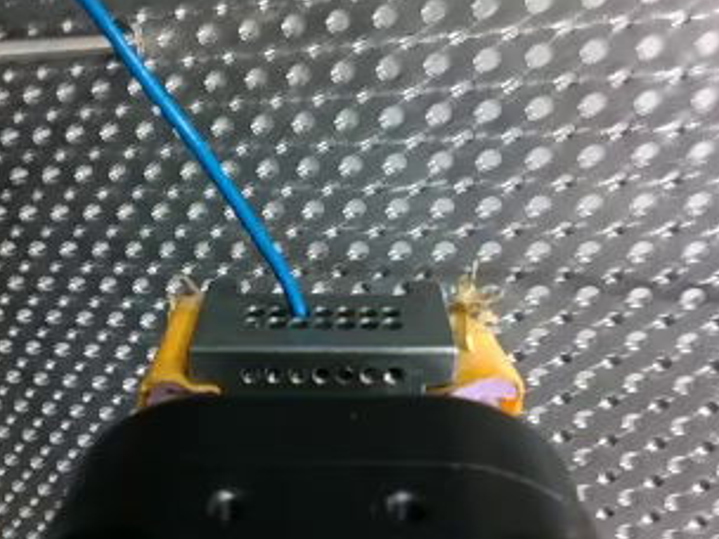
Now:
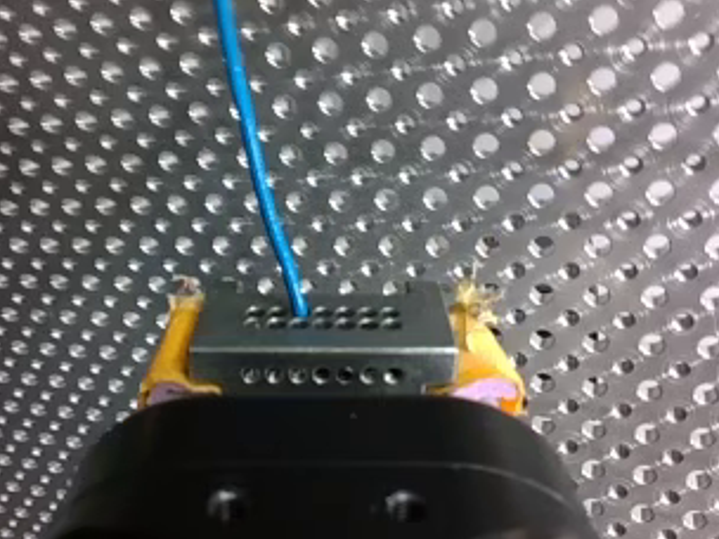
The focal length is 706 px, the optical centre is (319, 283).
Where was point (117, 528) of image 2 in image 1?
on the gripper
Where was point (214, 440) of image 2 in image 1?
on the gripper
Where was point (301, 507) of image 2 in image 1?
on the gripper
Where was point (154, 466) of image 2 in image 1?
on the gripper
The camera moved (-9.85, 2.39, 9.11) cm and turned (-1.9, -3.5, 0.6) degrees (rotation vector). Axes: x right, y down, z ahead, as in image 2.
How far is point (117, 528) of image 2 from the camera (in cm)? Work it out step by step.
Same point in image 1: it moves with the camera, so can't triangulate
Depth by eye: about 6.9 cm
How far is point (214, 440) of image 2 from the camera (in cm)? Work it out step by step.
Same point in image 1: it moves with the camera, so can't triangulate
Depth by eye: about 8.0 cm
